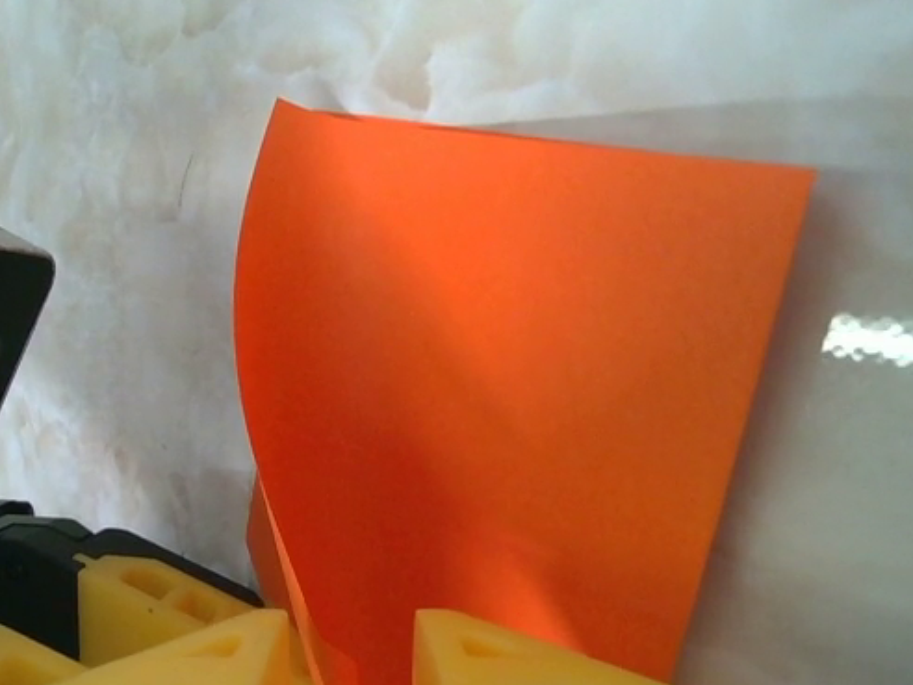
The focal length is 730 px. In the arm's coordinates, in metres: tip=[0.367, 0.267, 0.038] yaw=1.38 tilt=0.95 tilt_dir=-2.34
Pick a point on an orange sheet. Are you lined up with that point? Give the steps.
Orange sheet: at (503, 336)
Where the gripper would land if lowered straight down: (473, 605)
Gap right in the image ≈ 0.008 m
Gap up in the image ≈ 0.040 m
Image right, in the arm's axes = (cos(yaw), sin(yaw)) = (cos(1.38), sin(1.38)) = (0.190, 0.982)
Image up, in the arm's axes = (-sin(yaw), cos(yaw)) = (-0.982, 0.190)
Move = gap right × image right + gap up × image up = 0.008 × (0.190, 0.982) + 0.040 × (-0.982, 0.190) = (-0.038, 0.015) m
Goal = tip + move = (0.367, 0.267) + (-0.038, 0.015) = (0.329, 0.282) m
Length of the move = √((-0.038)² + 0.015²) = 0.041 m
Lined up (within 0.02 m)? 0.041 ≥ 0.02, so no
